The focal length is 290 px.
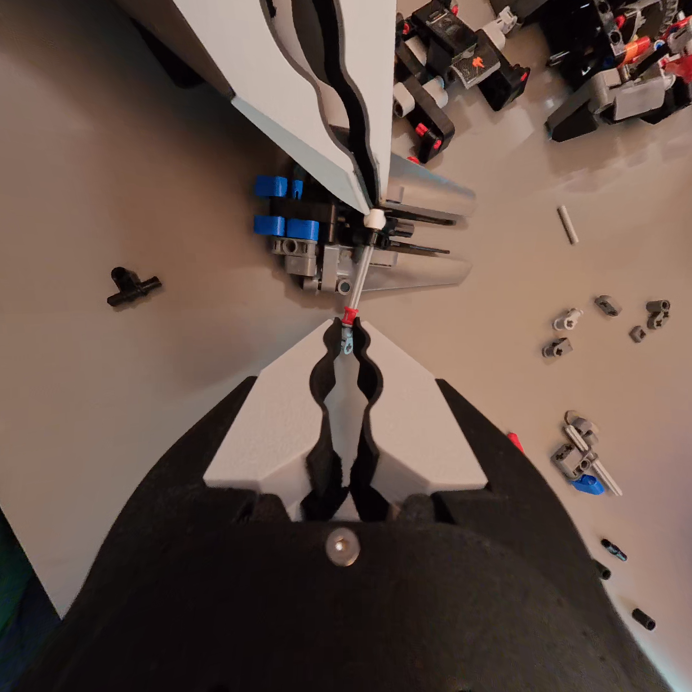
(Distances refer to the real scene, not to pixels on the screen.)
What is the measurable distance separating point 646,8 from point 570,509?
0.953 feet

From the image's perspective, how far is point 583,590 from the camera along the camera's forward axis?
0.157 feet

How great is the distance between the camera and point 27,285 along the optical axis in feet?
0.444

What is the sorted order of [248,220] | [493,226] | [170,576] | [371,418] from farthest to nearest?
[493,226]
[248,220]
[371,418]
[170,576]

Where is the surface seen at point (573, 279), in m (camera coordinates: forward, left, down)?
(0.181, -0.142, -0.042)

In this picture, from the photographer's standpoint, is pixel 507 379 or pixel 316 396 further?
pixel 507 379

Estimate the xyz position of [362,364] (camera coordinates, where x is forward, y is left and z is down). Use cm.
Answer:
(10.5, -0.6, 0.7)

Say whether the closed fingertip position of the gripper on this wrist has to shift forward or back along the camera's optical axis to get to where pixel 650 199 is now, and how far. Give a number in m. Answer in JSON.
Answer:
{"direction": "forward", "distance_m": 0.036}

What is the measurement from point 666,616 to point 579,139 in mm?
314

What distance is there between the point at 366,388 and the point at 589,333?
0.165 meters

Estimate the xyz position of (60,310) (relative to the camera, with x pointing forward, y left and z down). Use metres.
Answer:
(0.137, 0.135, -0.017)

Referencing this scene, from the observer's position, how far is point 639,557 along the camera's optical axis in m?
0.188

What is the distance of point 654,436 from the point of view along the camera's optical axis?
0.623 feet

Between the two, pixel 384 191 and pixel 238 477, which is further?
pixel 384 191

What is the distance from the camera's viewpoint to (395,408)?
0.082 meters

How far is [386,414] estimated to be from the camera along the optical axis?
0.080m

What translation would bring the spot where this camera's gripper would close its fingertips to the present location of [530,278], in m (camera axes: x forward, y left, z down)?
(0.024, -0.112, -0.026)

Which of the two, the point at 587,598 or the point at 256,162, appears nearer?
the point at 587,598

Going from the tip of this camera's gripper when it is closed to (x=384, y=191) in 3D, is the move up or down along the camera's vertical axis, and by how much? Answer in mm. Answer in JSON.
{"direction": "up", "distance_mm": 52}

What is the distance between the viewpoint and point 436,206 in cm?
15.0

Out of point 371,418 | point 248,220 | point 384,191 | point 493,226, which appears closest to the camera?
point 371,418

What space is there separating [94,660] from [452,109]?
240mm

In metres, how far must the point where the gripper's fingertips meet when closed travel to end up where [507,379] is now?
0.105

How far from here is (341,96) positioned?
0.107 meters

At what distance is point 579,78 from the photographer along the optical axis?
17.1 cm

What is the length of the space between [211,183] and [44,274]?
89 millimetres

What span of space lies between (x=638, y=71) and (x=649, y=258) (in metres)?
0.105
